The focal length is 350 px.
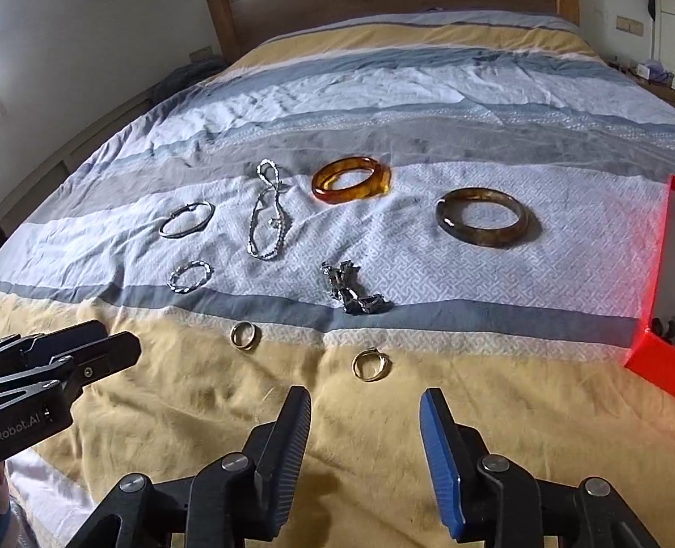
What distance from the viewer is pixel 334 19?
1.389 m

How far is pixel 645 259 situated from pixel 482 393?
0.595ft

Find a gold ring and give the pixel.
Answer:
(369,364)

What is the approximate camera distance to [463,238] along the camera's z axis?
24.9cm

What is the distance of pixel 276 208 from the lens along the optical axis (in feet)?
1.133

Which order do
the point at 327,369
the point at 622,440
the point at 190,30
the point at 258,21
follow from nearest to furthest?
the point at 622,440 < the point at 327,369 < the point at 258,21 < the point at 190,30

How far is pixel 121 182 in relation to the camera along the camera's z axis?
60.1cm

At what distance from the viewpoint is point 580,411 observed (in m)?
0.141

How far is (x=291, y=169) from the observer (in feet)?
1.300

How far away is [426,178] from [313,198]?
112 millimetres

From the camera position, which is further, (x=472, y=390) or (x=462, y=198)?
(x=462, y=198)

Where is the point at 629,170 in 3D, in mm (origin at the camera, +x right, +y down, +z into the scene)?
(312, -124, 270)

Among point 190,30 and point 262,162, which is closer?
point 262,162

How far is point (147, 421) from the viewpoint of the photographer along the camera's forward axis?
188 mm

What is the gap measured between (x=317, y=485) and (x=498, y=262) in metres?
0.182

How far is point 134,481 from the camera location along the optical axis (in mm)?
60

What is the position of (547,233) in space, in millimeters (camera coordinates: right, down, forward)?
(160, -35, 235)

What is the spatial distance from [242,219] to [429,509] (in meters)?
0.303
